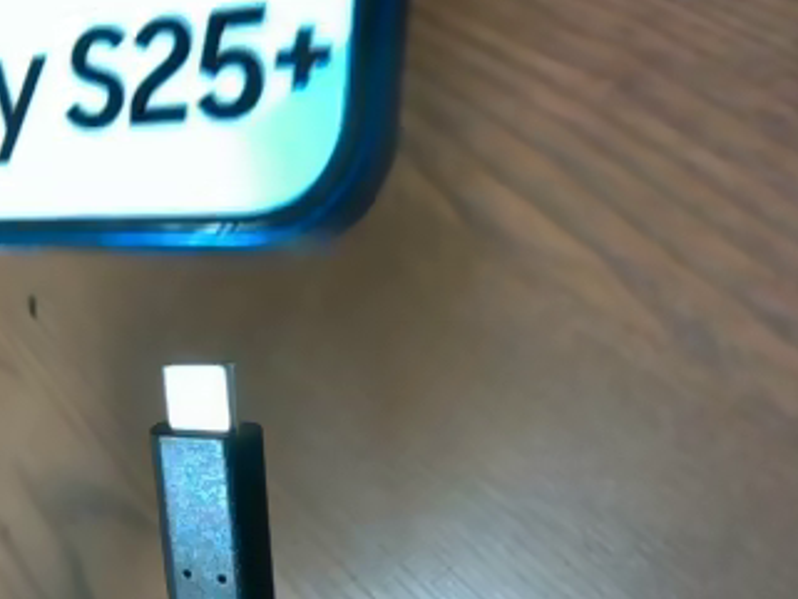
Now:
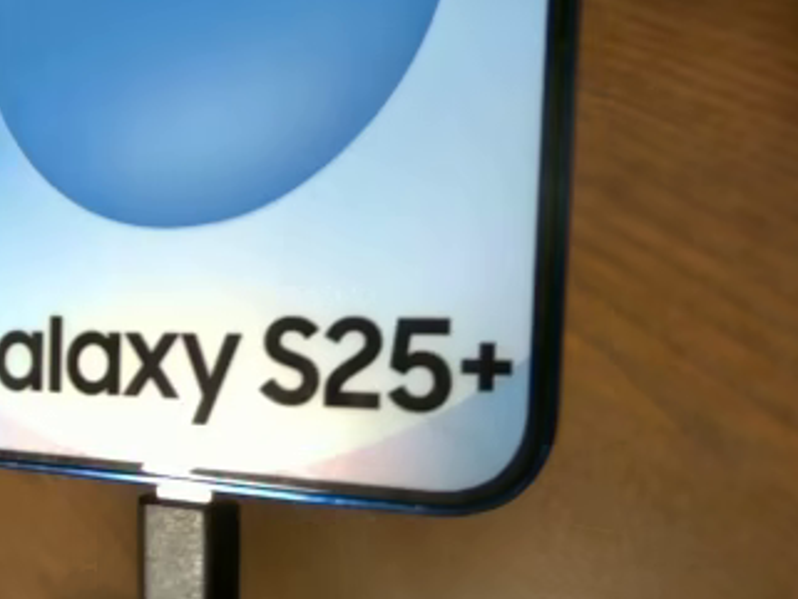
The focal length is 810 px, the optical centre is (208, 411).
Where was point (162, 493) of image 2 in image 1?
moved
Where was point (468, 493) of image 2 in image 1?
moved
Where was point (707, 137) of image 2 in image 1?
[732, 29]
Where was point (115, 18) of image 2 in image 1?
out of view
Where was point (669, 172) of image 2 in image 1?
[689, 66]
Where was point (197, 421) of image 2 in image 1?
moved
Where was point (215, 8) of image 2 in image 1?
out of view
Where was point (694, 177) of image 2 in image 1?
[714, 72]
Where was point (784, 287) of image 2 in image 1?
[796, 192]
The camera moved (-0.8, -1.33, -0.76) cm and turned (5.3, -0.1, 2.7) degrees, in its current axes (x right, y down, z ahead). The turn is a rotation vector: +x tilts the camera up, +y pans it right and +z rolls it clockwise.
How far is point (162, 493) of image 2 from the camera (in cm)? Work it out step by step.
Match in image 1: it moved, so can't triangulate
Estimated depth ≈ 9.3 cm
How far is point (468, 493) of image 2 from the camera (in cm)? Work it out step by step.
Match in image 1: it moved, so can't triangulate
Estimated depth ≈ 7.6 cm
